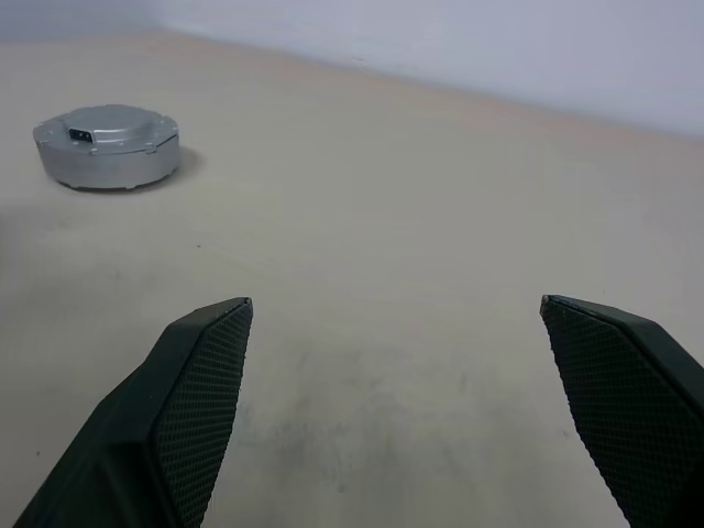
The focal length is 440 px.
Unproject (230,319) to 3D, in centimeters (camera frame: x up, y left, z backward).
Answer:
(-1.2, 2.4, -9.0)

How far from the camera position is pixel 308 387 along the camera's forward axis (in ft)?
0.59

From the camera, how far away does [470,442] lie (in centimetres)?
16.7

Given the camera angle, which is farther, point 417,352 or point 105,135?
point 105,135

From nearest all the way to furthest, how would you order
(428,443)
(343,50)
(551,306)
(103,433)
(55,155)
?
(103,433) → (551,306) → (428,443) → (55,155) → (343,50)

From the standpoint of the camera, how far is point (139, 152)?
28.5cm

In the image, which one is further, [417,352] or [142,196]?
[142,196]

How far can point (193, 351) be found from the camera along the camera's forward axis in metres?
0.07

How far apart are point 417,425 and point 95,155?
0.25 m

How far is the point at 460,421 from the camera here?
0.17 metres

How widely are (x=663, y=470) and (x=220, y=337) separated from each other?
7.6 centimetres

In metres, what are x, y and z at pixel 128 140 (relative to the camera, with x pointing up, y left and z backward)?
(0.083, 0.147, -0.288)

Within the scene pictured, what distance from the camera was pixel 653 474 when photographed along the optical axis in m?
0.07

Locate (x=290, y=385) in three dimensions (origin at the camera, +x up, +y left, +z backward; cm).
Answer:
(-5.0, 2.3, -17.9)

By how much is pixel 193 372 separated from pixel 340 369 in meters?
0.12

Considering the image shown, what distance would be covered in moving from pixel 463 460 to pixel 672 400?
111mm

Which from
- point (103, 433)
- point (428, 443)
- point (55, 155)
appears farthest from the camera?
point (55, 155)

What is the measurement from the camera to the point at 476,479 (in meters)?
0.15

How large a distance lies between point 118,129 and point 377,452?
0.26m

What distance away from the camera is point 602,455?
0.08m

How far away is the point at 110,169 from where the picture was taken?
278 millimetres

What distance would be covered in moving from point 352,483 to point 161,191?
23.2cm

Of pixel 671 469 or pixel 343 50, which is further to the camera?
pixel 343 50
